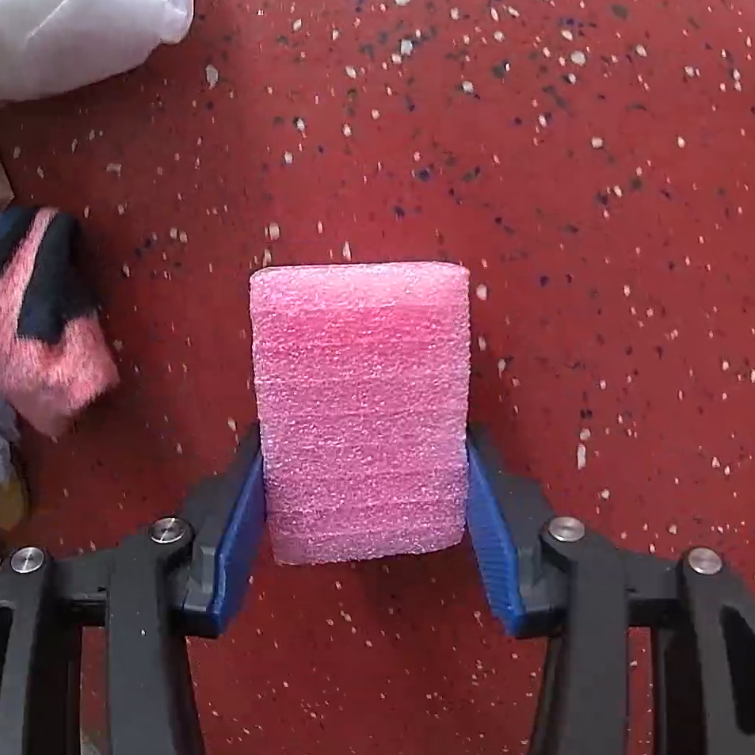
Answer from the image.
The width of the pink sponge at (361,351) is 4.4cm.
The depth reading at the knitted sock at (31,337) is 10.4cm.
